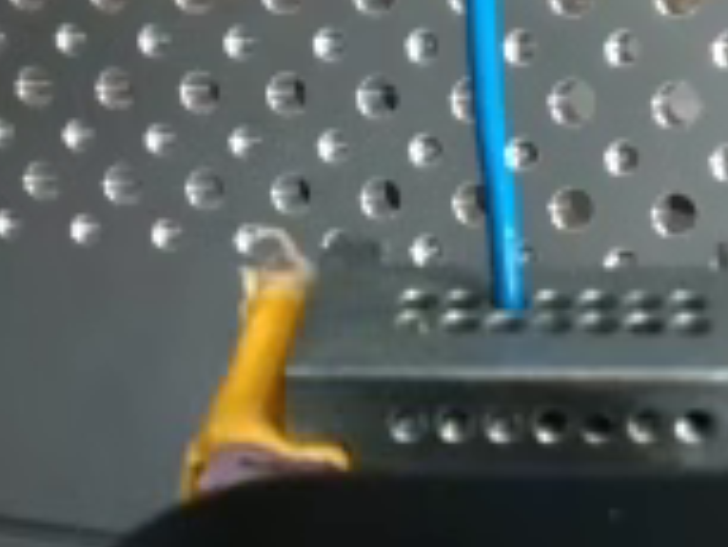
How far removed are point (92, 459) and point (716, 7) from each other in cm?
17.2

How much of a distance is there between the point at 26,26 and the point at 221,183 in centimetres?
5.5

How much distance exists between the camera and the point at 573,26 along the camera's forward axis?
0.857 ft

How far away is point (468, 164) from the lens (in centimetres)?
27.6

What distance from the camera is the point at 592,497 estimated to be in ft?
0.288

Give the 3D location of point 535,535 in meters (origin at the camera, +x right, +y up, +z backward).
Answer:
(0.010, -0.016, -0.085)

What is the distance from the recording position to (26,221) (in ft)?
1.073

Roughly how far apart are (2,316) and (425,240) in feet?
0.349

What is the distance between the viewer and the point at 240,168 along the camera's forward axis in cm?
30.1

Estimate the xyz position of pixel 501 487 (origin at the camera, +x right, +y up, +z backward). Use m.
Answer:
(0.009, -0.013, -0.089)

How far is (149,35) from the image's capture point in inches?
11.97

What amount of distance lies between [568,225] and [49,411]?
132 millimetres

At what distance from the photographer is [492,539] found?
0.085m

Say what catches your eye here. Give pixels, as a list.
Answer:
- grey connector block (544, 368)

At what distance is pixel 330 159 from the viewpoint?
0.954ft
